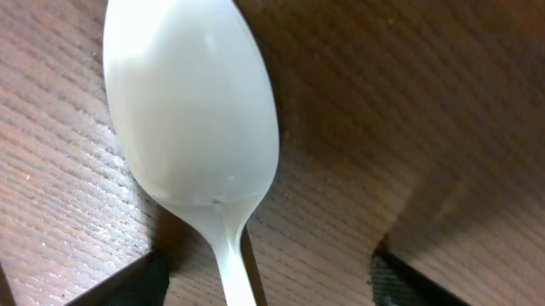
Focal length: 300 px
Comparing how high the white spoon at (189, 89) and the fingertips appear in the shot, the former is higher.
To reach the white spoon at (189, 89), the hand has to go left.
